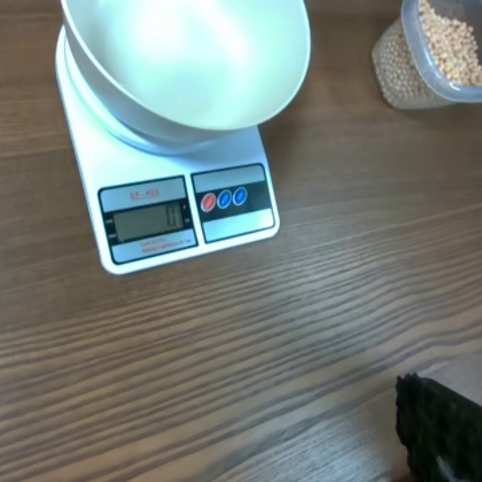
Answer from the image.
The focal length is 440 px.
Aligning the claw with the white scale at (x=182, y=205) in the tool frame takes 1.7 centimeters left and 4.8 centimeters down.
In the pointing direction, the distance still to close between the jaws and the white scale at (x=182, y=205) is 23.6 centimeters.
